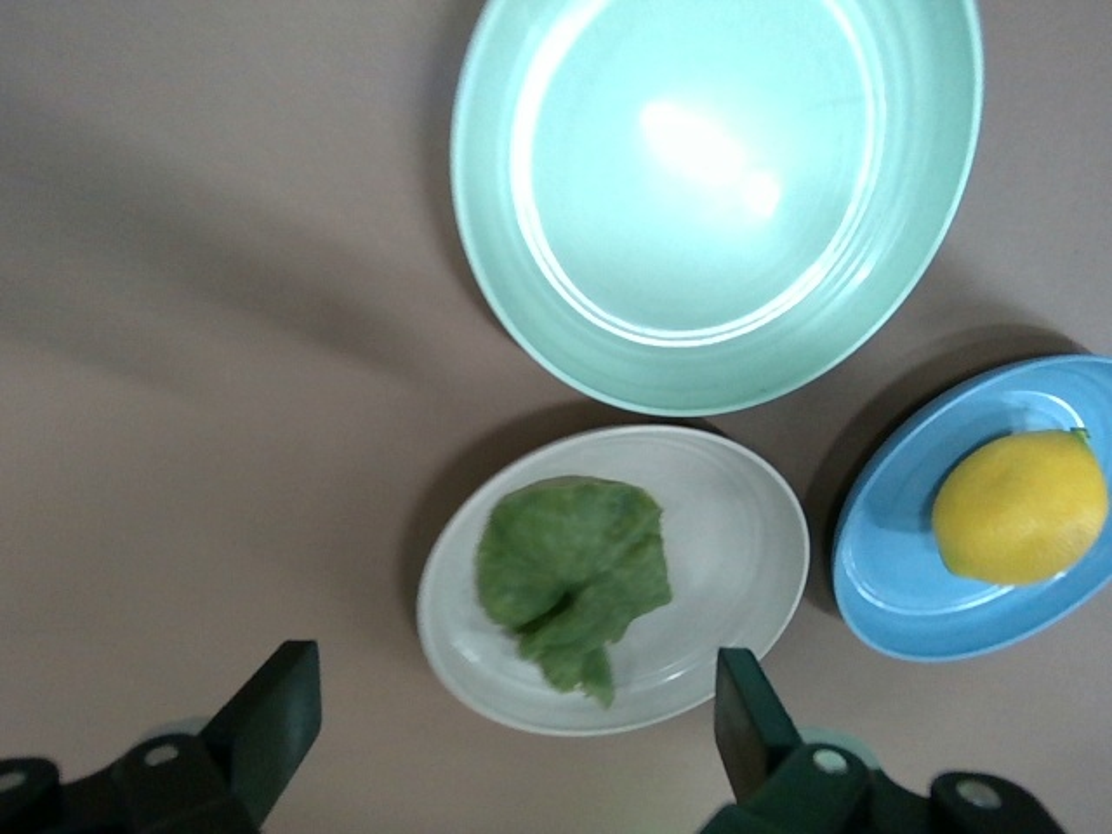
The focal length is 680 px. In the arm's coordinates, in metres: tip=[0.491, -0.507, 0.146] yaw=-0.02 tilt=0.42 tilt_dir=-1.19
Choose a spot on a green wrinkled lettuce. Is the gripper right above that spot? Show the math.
Green wrinkled lettuce: at (569, 563)
Spot straight below the gripper: (476, 412)
Error right in the picture ≈ 0.037 m
Error up in the picture ≈ -0.077 m
Picture right, in the arm's axes = (cos(yaw), sin(yaw)) = (cos(-0.02), sin(-0.02)) = (1.000, -0.020)
Picture up, in the arm's axes = (-sin(yaw), cos(yaw)) = (0.020, 1.000)
Move = error right × picture right + error up × picture up = 0.037 × (1.000, -0.020) + (-0.077) × (0.020, 1.000) = (0.035, -0.078) m
Goal = tip + move = (0.491, -0.507) + (0.035, -0.078) = (0.526, -0.585) m
Length of the move = √(0.035² + (-0.078)²) = 0.085 m
Lined up (within 0.02 m)? 0.085 ≥ 0.02, so no
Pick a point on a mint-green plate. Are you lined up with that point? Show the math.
Mint-green plate: at (704, 190)
Spot straight below the gripper: (476, 412)
Error right in the picture ≈ 0.095 m
Error up in the picture ≈ 0.090 m
Picture right, in the arm's axes = (cos(yaw), sin(yaw)) = (cos(-0.02), sin(-0.02)) = (1.000, -0.020)
Picture up, in the arm's axes = (-sin(yaw), cos(yaw)) = (0.020, 1.000)
Move = error right × picture right + error up × picture up = 0.095 × (1.000, -0.020) + 0.090 × (0.020, 1.000) = (0.097, 0.088) m
Goal = tip + move = (0.491, -0.507) + (0.097, 0.088) = (0.588, -0.419) m
Length of the move = √(0.097² + 0.088²) = 0.131 m
Lined up (within 0.02 m)? 0.131 ≥ 0.02, so no
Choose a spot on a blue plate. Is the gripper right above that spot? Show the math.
Blue plate: at (916, 612)
Spot straight below the gripper: (476, 412)
Error right in the picture ≈ 0.247 m
Error up in the picture ≈ -0.155 m
Picture right, in the arm's axes = (cos(yaw), sin(yaw)) = (cos(-0.02), sin(-0.02)) = (1.000, -0.020)
Picture up, in the arm's axes = (-sin(yaw), cos(yaw)) = (0.020, 1.000)
Move = error right × picture right + error up × picture up = 0.247 × (1.000, -0.020) + (-0.155) × (0.020, 1.000) = (0.244, -0.160) m
Goal = tip + move = (0.491, -0.507) + (0.244, -0.160) = (0.735, -0.667) m
Length of the move = √(0.244² + (-0.160)²) = 0.292 m
Lined up (within 0.02 m)? 0.292 ≥ 0.02, so no
